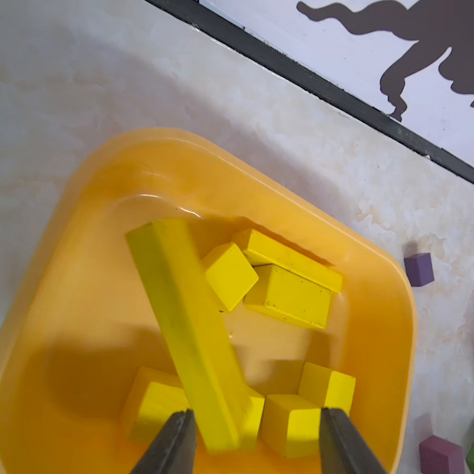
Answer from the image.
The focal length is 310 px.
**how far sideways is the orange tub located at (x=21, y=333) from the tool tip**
Approximately 86 mm left.

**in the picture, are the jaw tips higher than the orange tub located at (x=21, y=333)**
No.

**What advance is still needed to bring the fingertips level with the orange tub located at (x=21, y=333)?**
I'd say 28 mm.

